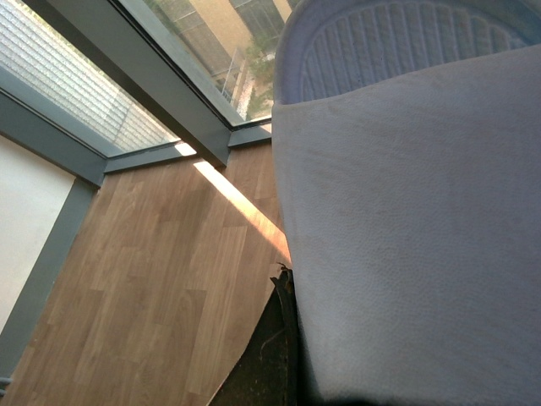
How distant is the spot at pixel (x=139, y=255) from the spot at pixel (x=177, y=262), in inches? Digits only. 8.3
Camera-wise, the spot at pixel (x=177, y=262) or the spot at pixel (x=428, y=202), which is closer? spot at pixel (x=428, y=202)
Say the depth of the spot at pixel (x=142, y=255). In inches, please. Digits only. 48.1
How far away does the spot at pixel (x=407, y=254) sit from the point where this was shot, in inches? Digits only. 2.6
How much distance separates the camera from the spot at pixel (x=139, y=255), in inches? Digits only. 48.4
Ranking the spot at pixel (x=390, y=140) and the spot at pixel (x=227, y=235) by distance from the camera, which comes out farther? spot at pixel (x=227, y=235)
